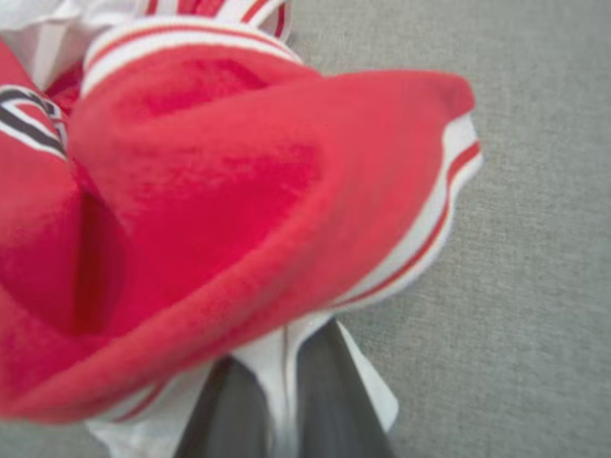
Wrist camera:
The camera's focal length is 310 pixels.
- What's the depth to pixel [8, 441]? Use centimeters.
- approximately 9.7 cm
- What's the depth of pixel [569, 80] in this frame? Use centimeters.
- approximately 14.5 cm
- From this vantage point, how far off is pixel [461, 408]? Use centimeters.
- approximately 9.7 cm
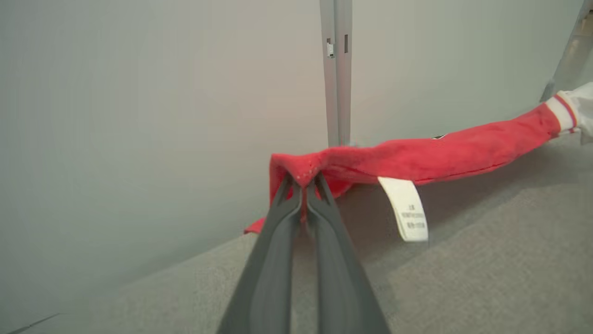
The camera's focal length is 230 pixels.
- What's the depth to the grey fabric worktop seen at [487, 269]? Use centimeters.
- approximately 14.6 cm
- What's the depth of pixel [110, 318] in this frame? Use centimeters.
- approximately 16.3 cm
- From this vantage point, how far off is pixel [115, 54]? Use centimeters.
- approximately 26.7 cm
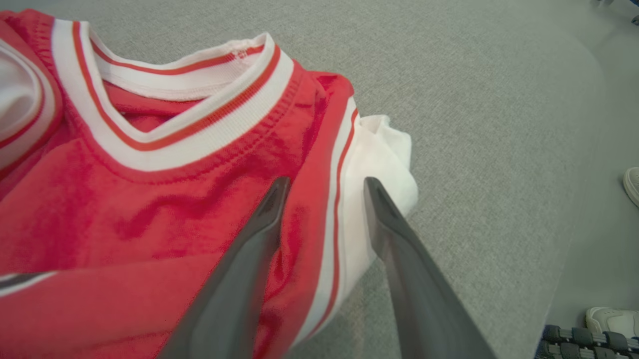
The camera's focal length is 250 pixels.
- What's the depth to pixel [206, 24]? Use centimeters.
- approximately 16.4 cm
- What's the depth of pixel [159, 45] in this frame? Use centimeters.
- approximately 14.2 cm
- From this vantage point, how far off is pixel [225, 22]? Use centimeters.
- approximately 17.3 cm
